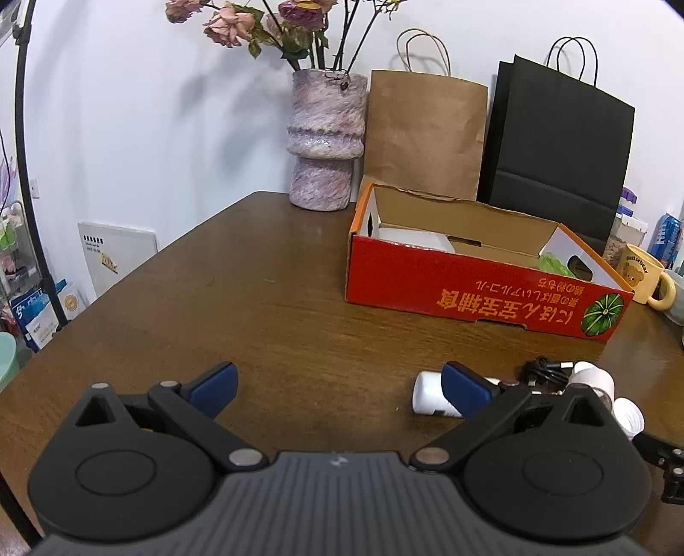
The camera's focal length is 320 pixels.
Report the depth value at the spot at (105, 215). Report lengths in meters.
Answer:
0.796 m.
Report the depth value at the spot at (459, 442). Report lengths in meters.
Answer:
0.064 m.
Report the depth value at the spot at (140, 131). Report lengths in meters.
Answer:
0.639 m.
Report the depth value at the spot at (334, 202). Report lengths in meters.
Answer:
0.534 m.
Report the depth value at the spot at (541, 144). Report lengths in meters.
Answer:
0.394 m.
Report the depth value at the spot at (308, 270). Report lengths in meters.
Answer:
0.356 m.
